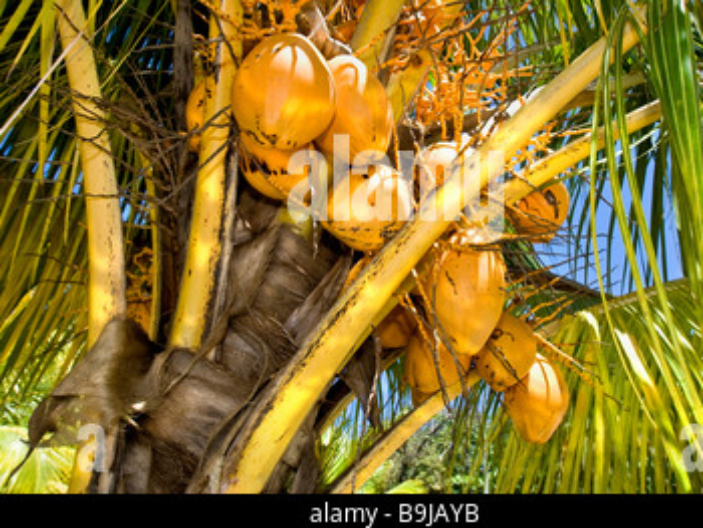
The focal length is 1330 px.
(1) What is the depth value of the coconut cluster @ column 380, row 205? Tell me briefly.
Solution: About 2.17 m from the camera.
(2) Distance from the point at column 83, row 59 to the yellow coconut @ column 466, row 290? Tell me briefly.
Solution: ~0.78 m
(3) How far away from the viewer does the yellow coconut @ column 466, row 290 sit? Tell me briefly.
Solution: 2.29 m or so.
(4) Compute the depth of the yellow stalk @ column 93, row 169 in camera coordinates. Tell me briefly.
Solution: Somewhere near 2.31 m.
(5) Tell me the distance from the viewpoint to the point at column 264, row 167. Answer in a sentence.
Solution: It's roughly 2.21 m from the lens.
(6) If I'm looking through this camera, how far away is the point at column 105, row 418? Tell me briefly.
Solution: Roughly 2.09 m.
